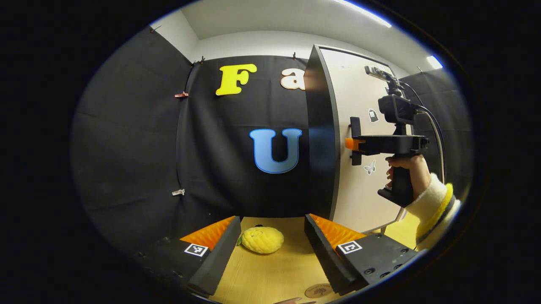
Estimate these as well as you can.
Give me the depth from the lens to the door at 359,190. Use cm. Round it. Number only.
35
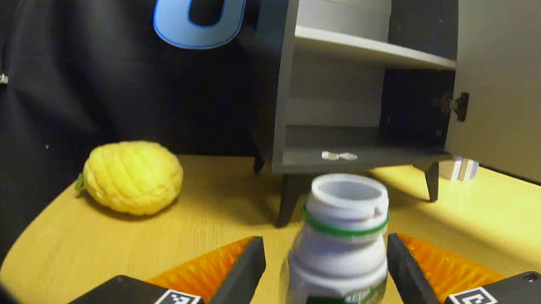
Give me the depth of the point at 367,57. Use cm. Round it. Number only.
46
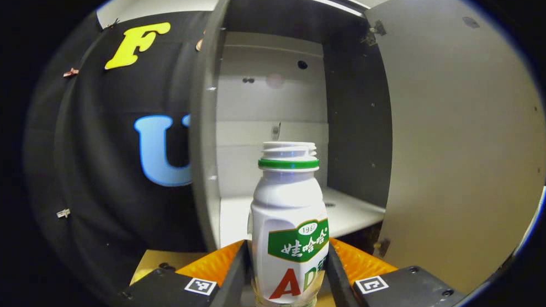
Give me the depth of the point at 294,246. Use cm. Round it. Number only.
8
